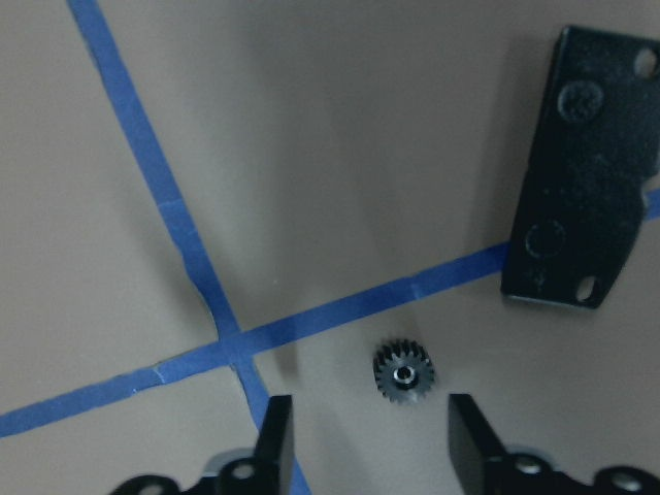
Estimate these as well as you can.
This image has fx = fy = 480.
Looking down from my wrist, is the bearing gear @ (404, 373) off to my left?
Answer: No.
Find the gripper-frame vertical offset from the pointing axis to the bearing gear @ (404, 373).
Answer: Approximately 0.4 in up.
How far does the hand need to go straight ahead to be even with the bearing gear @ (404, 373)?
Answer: Approx. 0.6 in.
